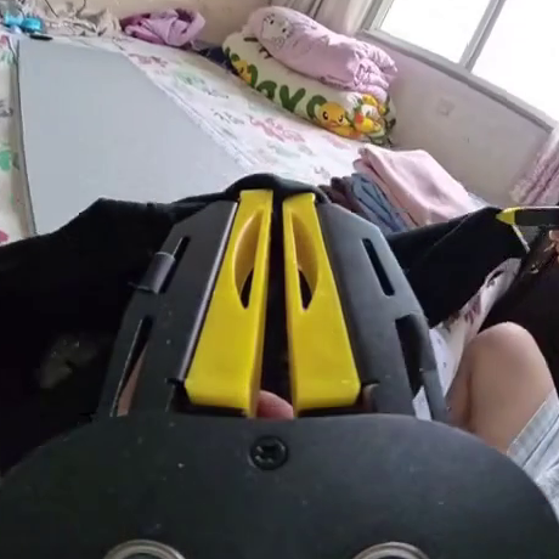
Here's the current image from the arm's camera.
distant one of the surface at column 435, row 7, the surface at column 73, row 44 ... surface at column 435, row 7
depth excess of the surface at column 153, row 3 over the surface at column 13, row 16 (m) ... 0.74
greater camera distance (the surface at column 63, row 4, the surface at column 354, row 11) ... surface at column 354, row 11
